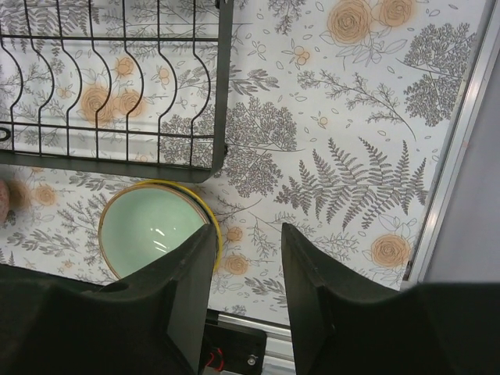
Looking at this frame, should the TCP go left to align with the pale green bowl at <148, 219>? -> yes
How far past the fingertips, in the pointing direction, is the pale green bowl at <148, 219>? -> 4.0 inches
